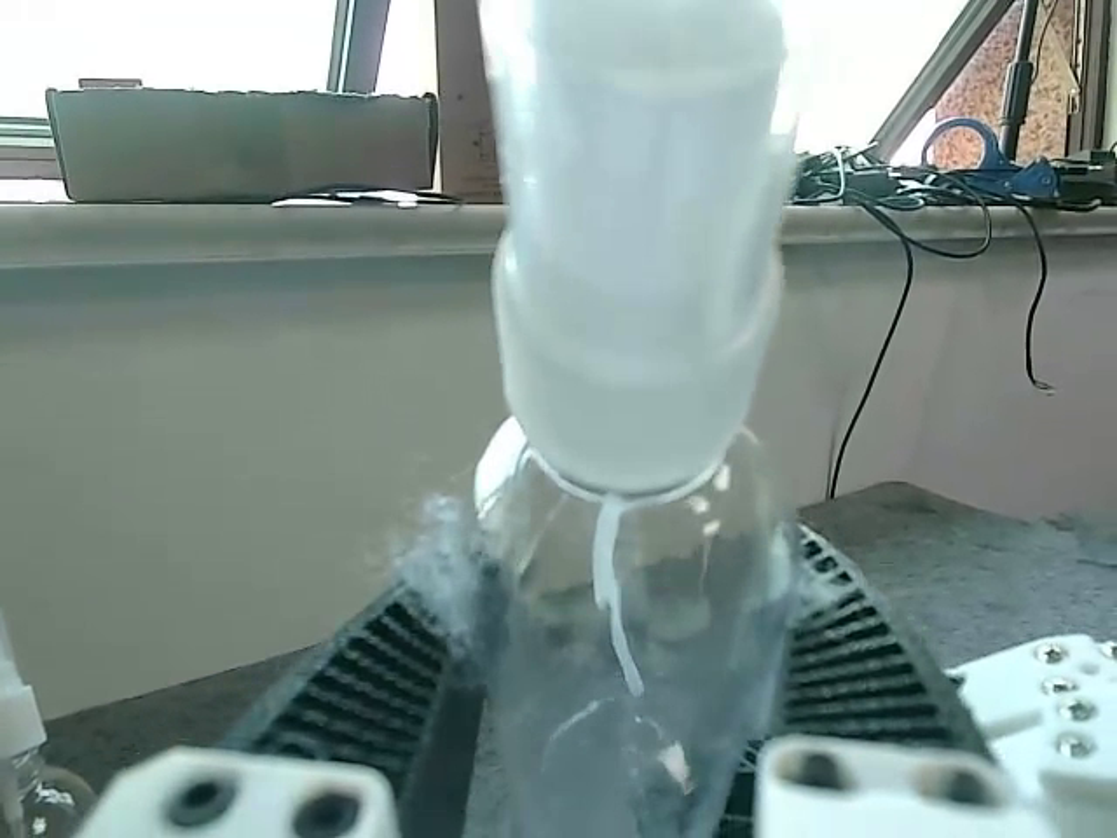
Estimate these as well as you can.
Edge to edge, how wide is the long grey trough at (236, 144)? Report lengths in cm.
5.7
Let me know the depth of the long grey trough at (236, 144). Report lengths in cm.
42.0
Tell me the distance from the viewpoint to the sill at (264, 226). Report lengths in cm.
44.6
